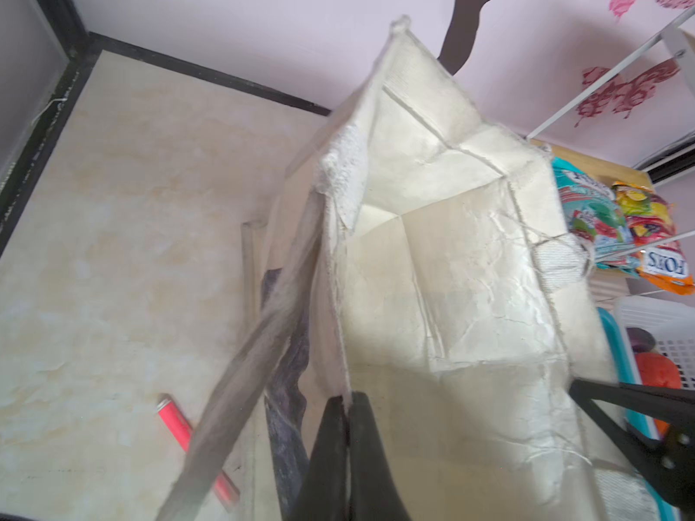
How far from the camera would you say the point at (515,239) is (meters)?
Approximately 0.254 m.

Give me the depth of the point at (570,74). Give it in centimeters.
Its depth is about 51.9 cm.

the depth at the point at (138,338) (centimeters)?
I'd say 34.6 cm.

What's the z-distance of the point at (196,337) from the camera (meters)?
Somewhere near 0.367 m.

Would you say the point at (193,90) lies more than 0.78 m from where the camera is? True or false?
false

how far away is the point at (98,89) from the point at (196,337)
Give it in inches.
Close to 14.9 in.

